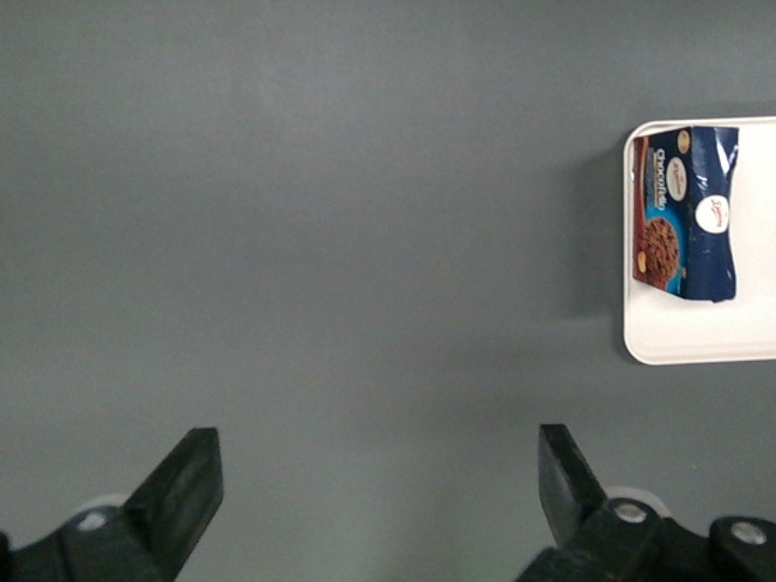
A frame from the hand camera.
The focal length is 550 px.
Q: what's the side-to-side gap from the fingers to the cookie box near 687,212
No need to be exact.
A: 10in to the right
Q: Depth to the cookie box near 687,212, please. No need to be exact.
A: 18in
Q: up or down in the picture so the gripper points at the cookie box near 687,212
A: up
